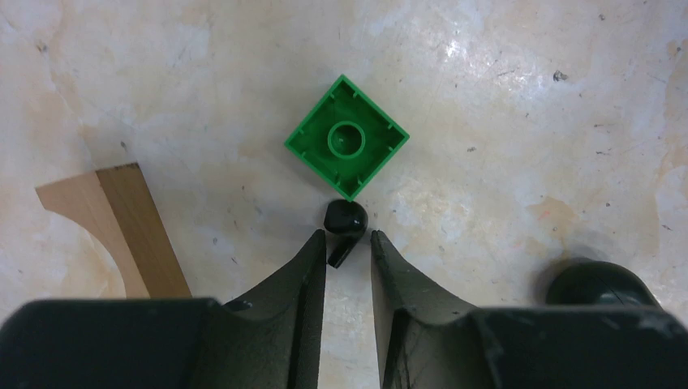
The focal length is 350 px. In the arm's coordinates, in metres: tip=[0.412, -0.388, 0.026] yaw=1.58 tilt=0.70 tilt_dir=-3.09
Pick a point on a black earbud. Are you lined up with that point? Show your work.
Black earbud: pixel (347, 215)
Spot straight below the gripper: (349, 239)
Offset right in the image: about -0.001 m
Offset up in the image: about 0.011 m
Image right, in the arm's axes = (cos(yaw), sin(yaw)) = (cos(1.58), sin(1.58)) = (-0.009, 1.000)
Image up, in the arm's axes = (-sin(yaw), cos(yaw)) = (-1.000, -0.009)
Move = offset right * image right + offset up * image up = -0.001 * (-0.009, 1.000) + 0.011 * (-1.000, -0.009) = (-0.011, -0.001) m
New position = tip + move = (0.412, -0.388) + (-0.011, -0.001) = (0.401, -0.389) m
Distance to move = sqrt((-0.011)^2 + (-0.001)^2) = 0.011 m
Lined up (within 0.02 m)? 0.011 < 0.02, so yes
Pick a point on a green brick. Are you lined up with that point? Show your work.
Green brick: pixel (347, 138)
Spot straight below the gripper: (349, 239)
Offset right in the image: about -0.001 m
Offset up in the image: about 0.042 m
Image right, in the arm's axes = (cos(yaw), sin(yaw)) = (cos(1.58), sin(1.58)) = (-0.009, 1.000)
Image up, in the arm's axes = (-sin(yaw), cos(yaw)) = (-1.000, -0.009)
Move = offset right * image right + offset up * image up = -0.001 * (-0.009, 1.000) + 0.042 * (-1.000, -0.009) = (-0.042, -0.001) m
New position = tip + move = (0.412, -0.388) + (-0.042, -0.001) = (0.370, -0.389) m
Distance to move = sqrt((-0.042)^2 + (-0.001)^2) = 0.042 m
Lined up (within 0.02 m)? 0.042 >= 0.02, so no
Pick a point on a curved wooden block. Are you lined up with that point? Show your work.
Curved wooden block: pixel (104, 198)
Spot straight below the gripper: (349, 239)
Offset right in the image: about -0.088 m
Offset up in the image: about 0.021 m
Image right, in the arm's axes = (cos(yaw), sin(yaw)) = (cos(1.58), sin(1.58)) = (-0.009, 1.000)
Image up, in the arm's axes = (-sin(yaw), cos(yaw)) = (-1.000, -0.009)
Move = offset right * image right + offset up * image up = -0.088 * (-0.009, 1.000) + 0.021 * (-1.000, -0.009) = (-0.020, -0.088) m
New position = tip + move = (0.412, -0.388) + (-0.020, -0.088) = (0.392, -0.476) m
Distance to move = sqrt((-0.020)^2 + (-0.088)^2) = 0.090 m
Lined up (within 0.02 m)? 0.090 >= 0.02, so no
